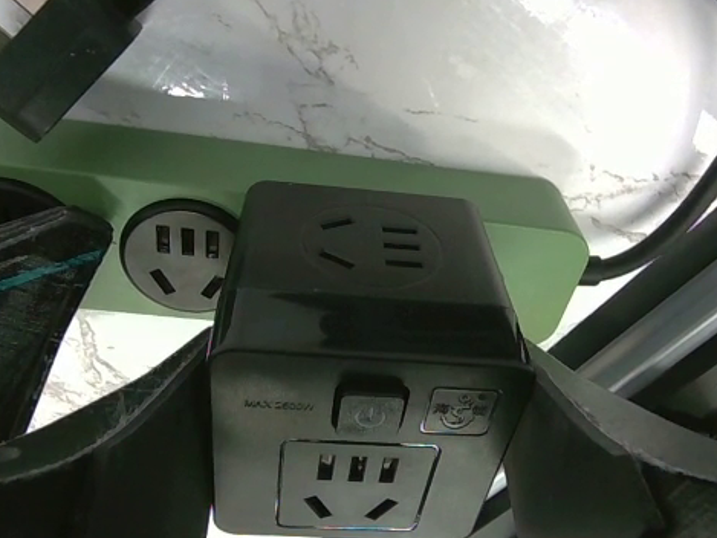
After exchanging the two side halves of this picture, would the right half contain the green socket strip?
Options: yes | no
yes
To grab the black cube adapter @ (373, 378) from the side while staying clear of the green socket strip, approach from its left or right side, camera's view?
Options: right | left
right
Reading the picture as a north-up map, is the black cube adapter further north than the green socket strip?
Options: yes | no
no
